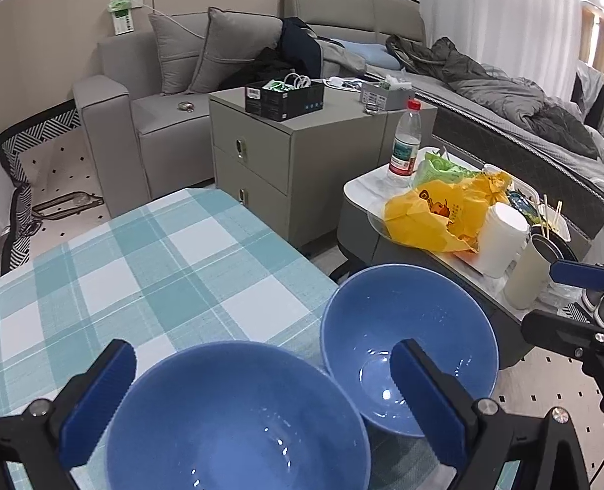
The spot at pixel (227, 4) is how far from the camera?
1. 453.2 cm
2. 142.3 cm
3. 253.9 cm
2.
The spot at pixel (12, 371) is how far from the camera?
1. 36.4 cm
2. 21.7 cm
2.
The spot at pixel (273, 432) is how far from the camera?
1. 9.8 cm
2. 21.5 cm
2.
The spot at pixel (322, 189) is how far from the camera?
1. 82.1 cm
2. 46.2 cm
1.
The spot at pixel (140, 315) is how far from the camera?
1. 48.4 cm
2. 31.6 cm
2.
The spot at pixel (432, 379) is how far from the camera?
1. 4.2 cm
2. 8.0 cm
2.
For this image, determine the depth of the spot at pixel (342, 51).
1. 61.7 cm
2. 28.1 cm
3. 135.4 cm
4. 12.8 cm
3.
dist the spot at pixel (342, 51) to the spot at pixel (227, 4)?
1. 161.6 cm
2. 82.6 cm
2.
